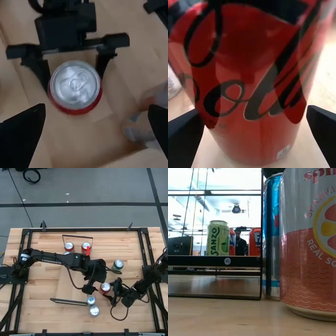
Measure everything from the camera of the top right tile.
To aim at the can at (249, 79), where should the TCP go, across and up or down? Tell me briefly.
Jog 0.8 centimetres to the left and 3.8 centimetres up.
